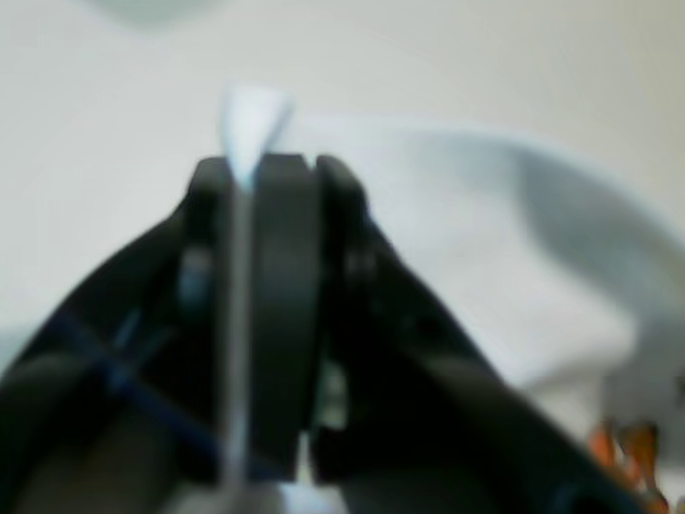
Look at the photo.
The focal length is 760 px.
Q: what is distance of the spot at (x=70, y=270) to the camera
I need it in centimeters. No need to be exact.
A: 26 cm.
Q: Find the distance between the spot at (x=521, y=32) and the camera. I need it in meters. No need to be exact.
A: 0.37 m.
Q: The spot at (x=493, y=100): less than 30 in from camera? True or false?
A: True.
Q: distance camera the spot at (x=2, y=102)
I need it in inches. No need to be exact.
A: 10 in.
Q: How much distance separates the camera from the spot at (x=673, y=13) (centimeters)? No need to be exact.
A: 42 cm.
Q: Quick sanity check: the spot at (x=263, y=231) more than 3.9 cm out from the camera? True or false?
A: True.
